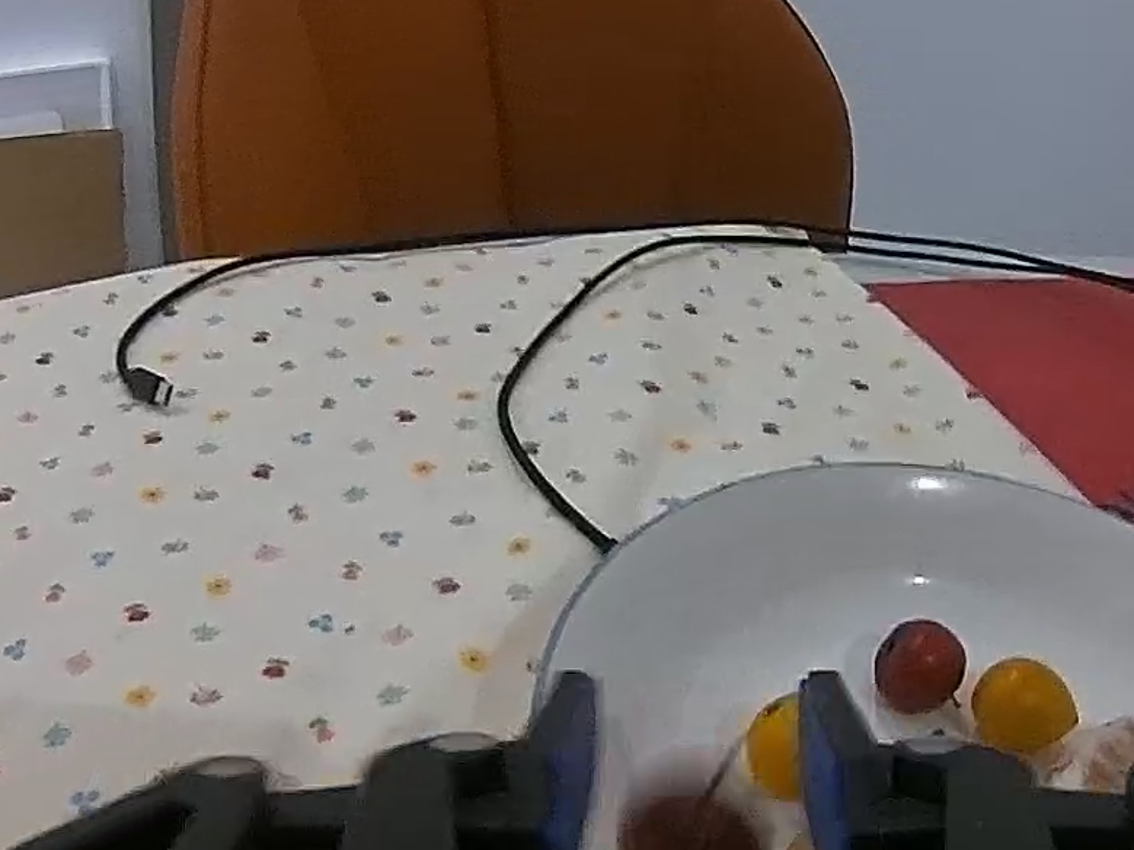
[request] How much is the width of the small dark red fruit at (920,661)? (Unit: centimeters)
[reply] 2.3 cm
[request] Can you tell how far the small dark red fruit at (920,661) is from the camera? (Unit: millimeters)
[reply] 257 mm
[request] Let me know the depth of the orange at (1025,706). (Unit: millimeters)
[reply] 250 mm
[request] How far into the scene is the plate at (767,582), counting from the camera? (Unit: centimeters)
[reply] 27.6 cm
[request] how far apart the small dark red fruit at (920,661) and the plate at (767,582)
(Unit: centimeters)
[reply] 4.4 cm
